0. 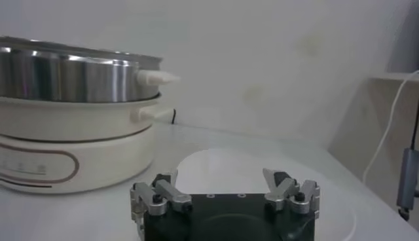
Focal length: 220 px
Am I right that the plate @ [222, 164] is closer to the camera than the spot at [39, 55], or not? nope
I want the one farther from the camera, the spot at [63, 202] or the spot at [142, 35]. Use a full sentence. When the spot at [63, 202] and the spot at [142, 35] are compared by camera distance, the farther is the spot at [142, 35].
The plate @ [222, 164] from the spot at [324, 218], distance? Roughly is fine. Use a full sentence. The 3D distance between the plate @ [222, 164] and the spot at [324, 218] comes to 22 centimetres.
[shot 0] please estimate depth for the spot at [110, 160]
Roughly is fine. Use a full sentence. The distance from the camera to the spot at [110, 160] is 34 centimetres.
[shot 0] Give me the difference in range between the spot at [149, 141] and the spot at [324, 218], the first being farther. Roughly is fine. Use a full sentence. How much farther the spot at [149, 141] is than the spot at [324, 218] from the camera: 8 centimetres.
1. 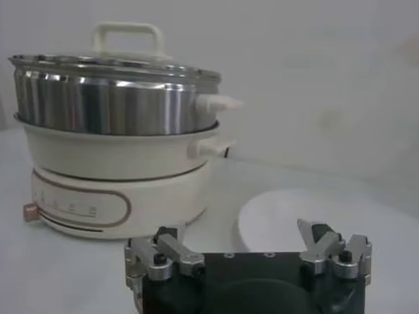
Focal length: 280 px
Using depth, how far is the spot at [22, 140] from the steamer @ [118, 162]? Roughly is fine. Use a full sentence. Measured point to point, the spot at [22, 140] and the steamer @ [118, 162] are 64 centimetres apart.
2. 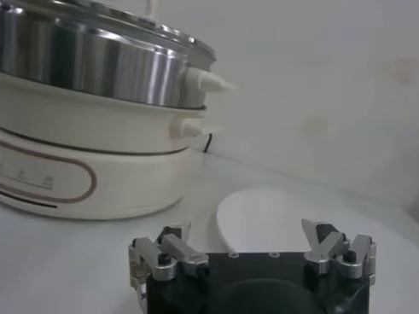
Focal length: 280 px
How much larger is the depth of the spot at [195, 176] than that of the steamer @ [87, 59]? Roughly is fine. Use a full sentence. From the camera, the spot at [195, 176] is more distant than the steamer @ [87, 59] by 29 centimetres.
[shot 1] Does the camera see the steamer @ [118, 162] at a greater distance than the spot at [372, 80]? nope
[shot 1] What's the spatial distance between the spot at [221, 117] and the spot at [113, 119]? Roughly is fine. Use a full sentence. Taking depth into account, the spot at [221, 117] and the spot at [113, 119] are 47 centimetres apart.
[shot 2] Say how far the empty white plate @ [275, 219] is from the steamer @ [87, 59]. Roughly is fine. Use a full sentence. From the empty white plate @ [275, 219] to the steamer @ [87, 59] it is 33 centimetres.
